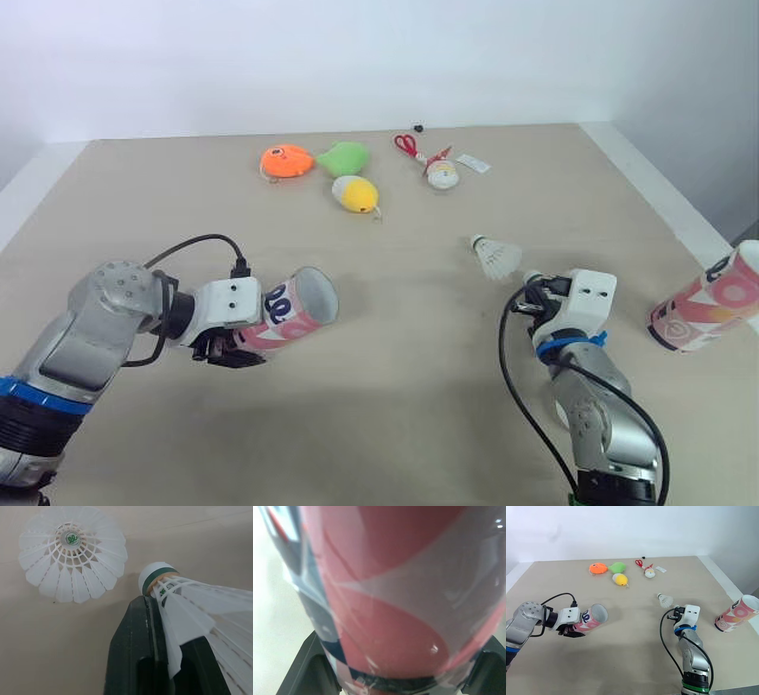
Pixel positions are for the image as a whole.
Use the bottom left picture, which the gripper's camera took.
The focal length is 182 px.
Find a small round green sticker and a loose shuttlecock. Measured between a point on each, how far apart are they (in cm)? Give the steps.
Small round green sticker: pixel (71, 539), depth ≈ 13.6 cm
Loose shuttlecock: pixel (72, 552), depth ≈ 13.6 cm
Difference across the image ≈ 1.0 cm
Depth difference = 13.6 − 13.6 = 0.0 cm
Straight-line distance = √(difference across the image² + depth difference²) = √(1.0² + 0.0²) = 1.0 cm
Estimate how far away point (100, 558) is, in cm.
13.0
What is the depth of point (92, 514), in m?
0.135
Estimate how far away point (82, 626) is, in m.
0.103
